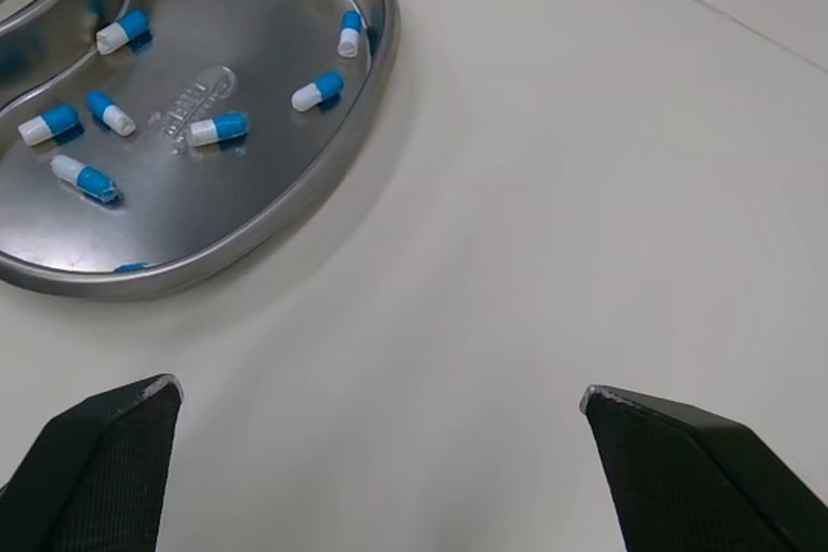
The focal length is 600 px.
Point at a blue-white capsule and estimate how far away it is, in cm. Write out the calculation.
Position in the image: (81, 176)
Edge pixels: (51, 160), (117, 195)
Size in pixels = √((117 − 51)² + (195 − 160)²) = 75 px
Real size ≈ 2.5 cm
Distance = focal length × real size ÷ size in pixels = 600 × 2.5 ÷ 75 = 20.0 cm
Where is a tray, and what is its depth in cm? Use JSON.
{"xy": [226, 49], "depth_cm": 21.8}
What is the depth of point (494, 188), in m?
0.21
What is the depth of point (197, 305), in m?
0.18
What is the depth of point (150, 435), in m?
0.09
